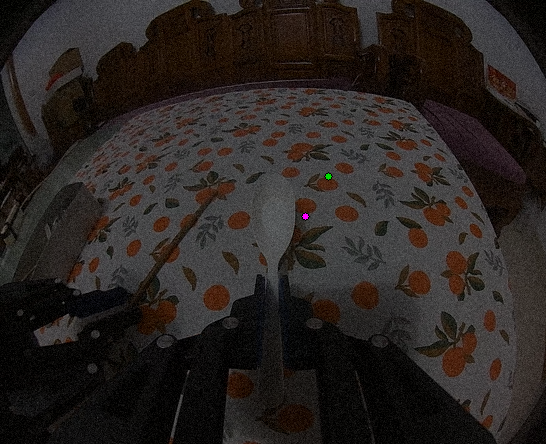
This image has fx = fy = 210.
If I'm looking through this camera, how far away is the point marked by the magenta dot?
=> 18.6 centimetres
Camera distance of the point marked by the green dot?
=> 21.5 centimetres
